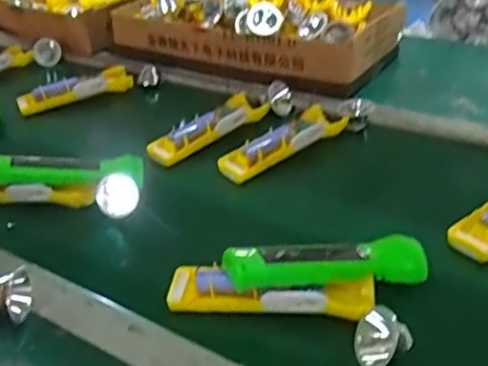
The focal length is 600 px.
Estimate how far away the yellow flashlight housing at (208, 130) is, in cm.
73.5
